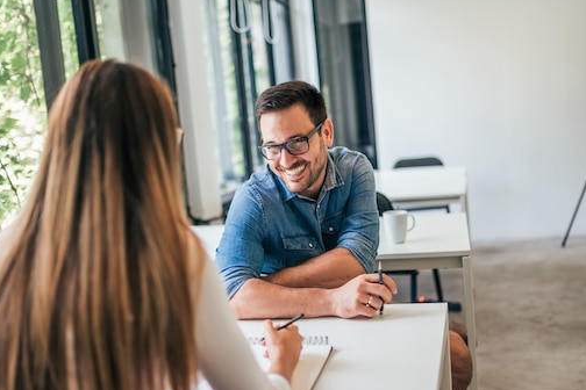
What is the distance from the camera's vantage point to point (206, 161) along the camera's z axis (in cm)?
410

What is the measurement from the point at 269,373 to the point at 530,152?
5.01 meters

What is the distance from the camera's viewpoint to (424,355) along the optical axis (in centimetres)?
138

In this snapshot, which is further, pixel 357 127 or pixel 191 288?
pixel 357 127

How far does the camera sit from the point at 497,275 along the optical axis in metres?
4.64

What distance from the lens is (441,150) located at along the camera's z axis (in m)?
5.90

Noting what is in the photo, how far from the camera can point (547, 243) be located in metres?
5.50

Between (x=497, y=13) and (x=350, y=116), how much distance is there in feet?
5.43

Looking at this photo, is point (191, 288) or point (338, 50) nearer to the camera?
point (191, 288)

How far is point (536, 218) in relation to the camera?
227 inches

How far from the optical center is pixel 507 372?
2.97m

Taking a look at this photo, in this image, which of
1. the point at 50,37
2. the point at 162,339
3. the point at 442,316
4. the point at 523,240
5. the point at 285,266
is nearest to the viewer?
the point at 162,339

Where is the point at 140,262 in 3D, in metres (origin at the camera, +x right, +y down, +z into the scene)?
(-0.19, 0.08, 0.86)

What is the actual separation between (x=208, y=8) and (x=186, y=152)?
4.22 feet

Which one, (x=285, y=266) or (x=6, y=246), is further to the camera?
(x=285, y=266)

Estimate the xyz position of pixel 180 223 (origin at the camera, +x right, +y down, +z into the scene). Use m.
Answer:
(-0.15, 0.04, 0.92)

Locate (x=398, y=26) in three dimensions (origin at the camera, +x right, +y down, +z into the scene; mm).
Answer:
(895, -1439, 5878)

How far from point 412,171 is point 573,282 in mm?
1230

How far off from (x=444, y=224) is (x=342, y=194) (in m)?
0.92

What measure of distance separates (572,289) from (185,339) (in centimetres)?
374

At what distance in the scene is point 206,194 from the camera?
4.09 meters

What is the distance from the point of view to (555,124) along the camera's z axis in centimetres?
567

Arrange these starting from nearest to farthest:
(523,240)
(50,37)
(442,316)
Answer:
(442,316), (50,37), (523,240)
